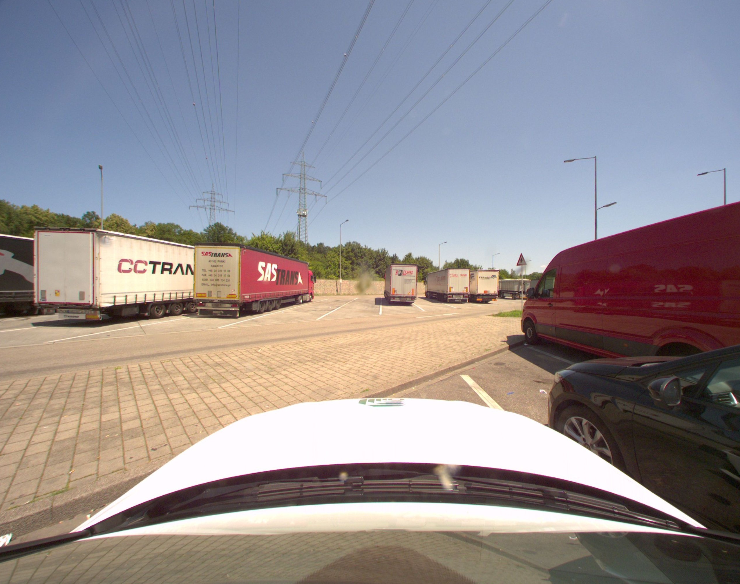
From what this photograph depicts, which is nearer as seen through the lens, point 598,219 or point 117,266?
point 117,266

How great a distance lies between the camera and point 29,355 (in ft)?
23.3

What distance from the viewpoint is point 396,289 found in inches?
1051

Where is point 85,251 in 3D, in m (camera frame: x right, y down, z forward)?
(-11.49, -1.63, 11.72)

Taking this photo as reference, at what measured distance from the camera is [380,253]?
6116 centimetres

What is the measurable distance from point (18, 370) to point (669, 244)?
449 inches

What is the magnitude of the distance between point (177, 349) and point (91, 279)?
7467mm

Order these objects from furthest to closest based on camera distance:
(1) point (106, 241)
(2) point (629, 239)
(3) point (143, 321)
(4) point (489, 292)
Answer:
(4) point (489, 292)
(3) point (143, 321)
(1) point (106, 241)
(2) point (629, 239)

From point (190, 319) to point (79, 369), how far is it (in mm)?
10203

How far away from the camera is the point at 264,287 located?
60.3 feet

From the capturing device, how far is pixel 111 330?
1153cm

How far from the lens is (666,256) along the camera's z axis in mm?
3850

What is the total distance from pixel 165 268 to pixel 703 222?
19.2 m

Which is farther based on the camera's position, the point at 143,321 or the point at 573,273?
the point at 143,321

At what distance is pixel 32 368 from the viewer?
5784 millimetres

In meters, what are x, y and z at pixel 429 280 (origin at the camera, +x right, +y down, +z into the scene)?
(9.38, -1.80, 43.60)

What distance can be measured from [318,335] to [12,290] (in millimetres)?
16175

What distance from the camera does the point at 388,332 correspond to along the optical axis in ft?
30.4

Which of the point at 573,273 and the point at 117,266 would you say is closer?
the point at 573,273

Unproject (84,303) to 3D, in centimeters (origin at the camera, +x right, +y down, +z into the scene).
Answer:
(-1164, 47, 1185)

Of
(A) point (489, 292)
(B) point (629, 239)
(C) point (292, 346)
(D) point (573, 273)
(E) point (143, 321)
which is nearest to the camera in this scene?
(B) point (629, 239)

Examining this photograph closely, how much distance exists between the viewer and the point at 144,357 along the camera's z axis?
258 inches

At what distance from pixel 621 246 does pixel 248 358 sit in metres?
7.25
